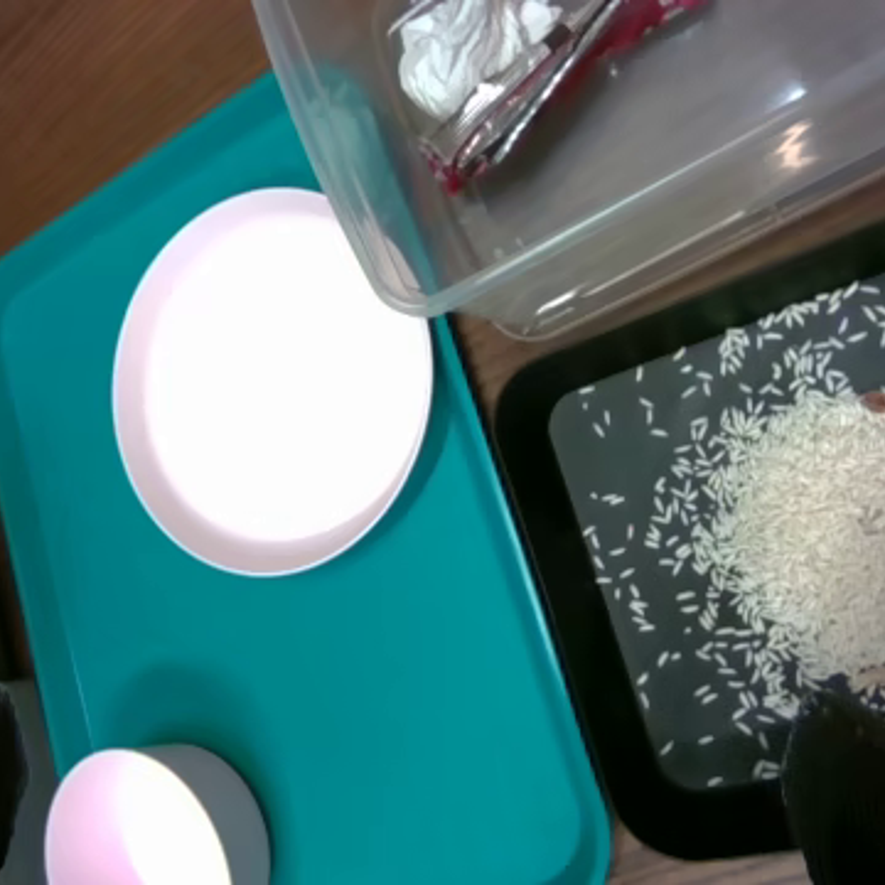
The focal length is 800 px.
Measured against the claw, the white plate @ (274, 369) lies left.
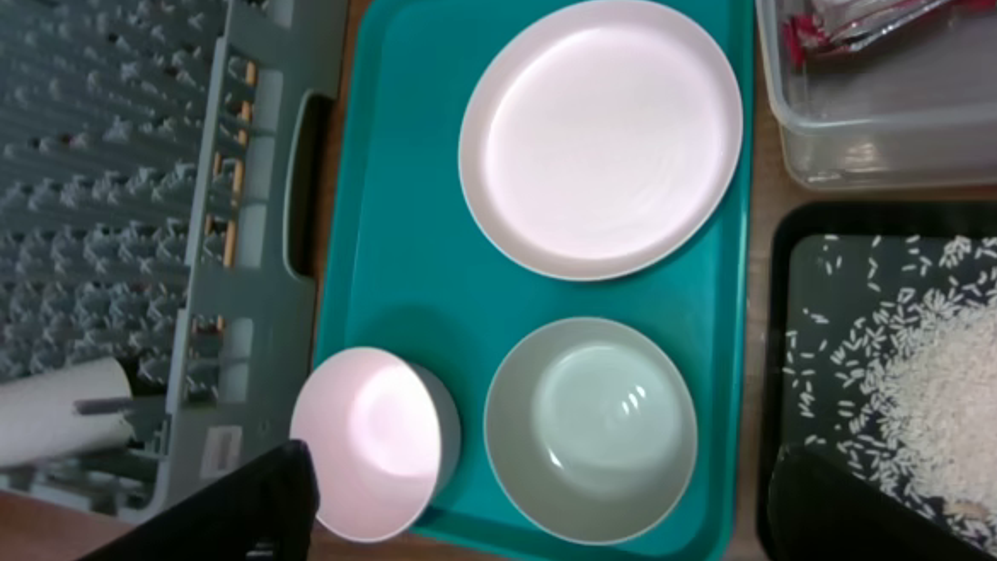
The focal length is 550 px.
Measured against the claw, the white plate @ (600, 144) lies right.
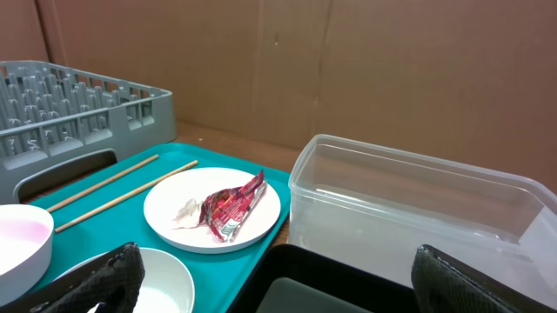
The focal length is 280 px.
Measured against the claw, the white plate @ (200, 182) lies left.
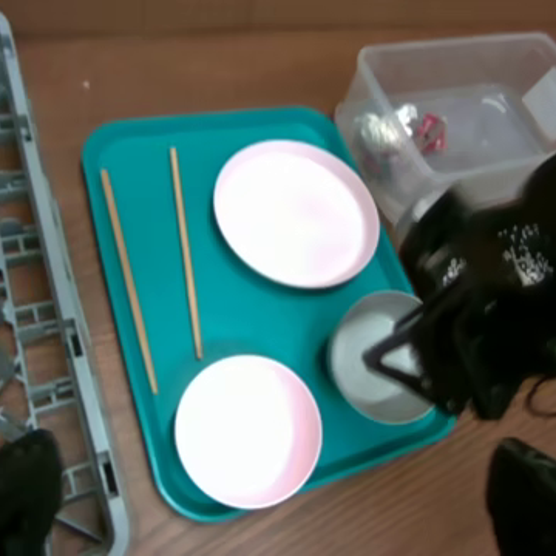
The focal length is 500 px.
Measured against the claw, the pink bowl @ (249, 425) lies left.
